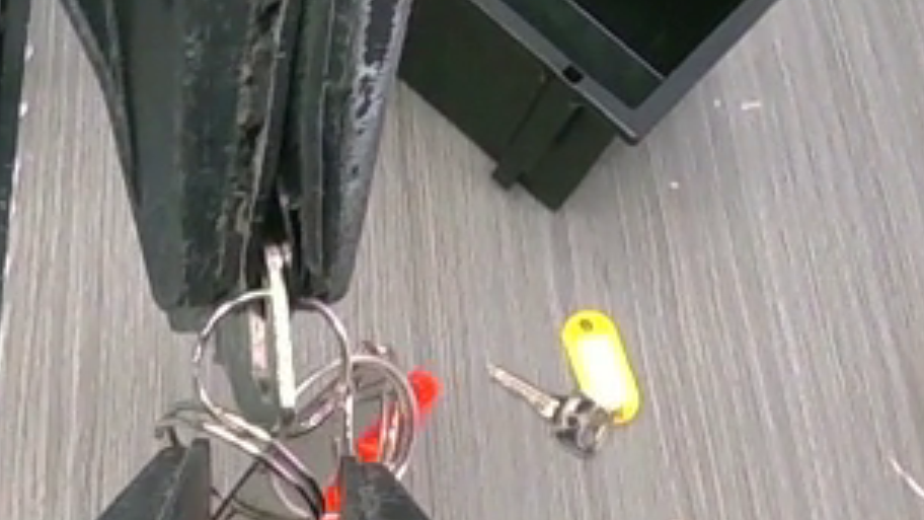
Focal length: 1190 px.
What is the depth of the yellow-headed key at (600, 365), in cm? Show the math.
Real size ≈ 4.9 cm
Edge pixels: (581, 311), (621, 423)
Size in the image = √((621 − 581)² + (423 − 311)²) = 119 px
Distance = focal length × real size / size in the image = 1190 × 4.9 / 119 = 49.0 cm
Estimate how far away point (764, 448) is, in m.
0.483
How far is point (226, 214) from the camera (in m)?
0.126
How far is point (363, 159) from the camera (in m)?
0.127
